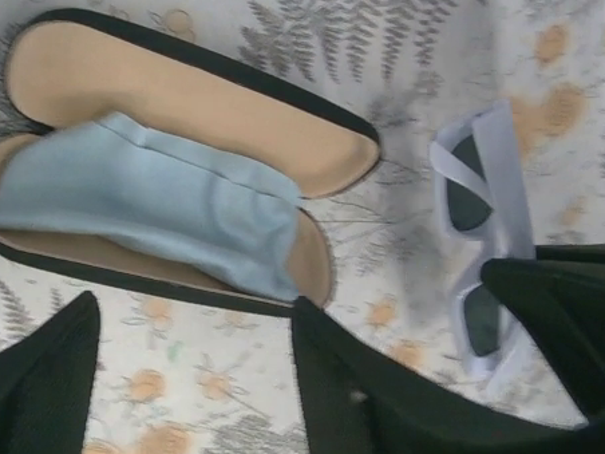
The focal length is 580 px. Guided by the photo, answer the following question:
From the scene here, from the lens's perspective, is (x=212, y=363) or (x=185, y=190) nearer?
(x=185, y=190)

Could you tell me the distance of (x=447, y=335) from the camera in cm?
36.6

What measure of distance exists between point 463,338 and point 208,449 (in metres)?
0.15

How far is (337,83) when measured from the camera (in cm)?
28.7

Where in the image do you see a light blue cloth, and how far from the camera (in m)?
(143,200), 0.235 m

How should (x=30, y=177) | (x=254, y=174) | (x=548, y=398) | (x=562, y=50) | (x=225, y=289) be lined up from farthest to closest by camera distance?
(x=548, y=398), (x=562, y=50), (x=254, y=174), (x=225, y=289), (x=30, y=177)

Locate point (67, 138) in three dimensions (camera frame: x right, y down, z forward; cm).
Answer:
(-9.4, -3.5, 21.7)

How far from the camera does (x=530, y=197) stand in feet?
1.20

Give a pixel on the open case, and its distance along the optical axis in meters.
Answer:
(197, 105), 0.238 meters

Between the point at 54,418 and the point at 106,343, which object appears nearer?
the point at 54,418

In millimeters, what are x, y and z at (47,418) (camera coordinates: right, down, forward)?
(-43, 33, 92)

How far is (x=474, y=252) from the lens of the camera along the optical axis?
14.07 inches

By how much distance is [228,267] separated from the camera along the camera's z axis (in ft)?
0.79

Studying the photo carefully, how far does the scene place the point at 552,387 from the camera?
423mm

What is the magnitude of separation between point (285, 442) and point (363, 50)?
0.22 metres

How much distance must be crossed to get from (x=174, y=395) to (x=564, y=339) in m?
0.18

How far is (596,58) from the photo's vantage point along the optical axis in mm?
358

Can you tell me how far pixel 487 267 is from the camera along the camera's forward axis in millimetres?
284

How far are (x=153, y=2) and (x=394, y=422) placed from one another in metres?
0.21
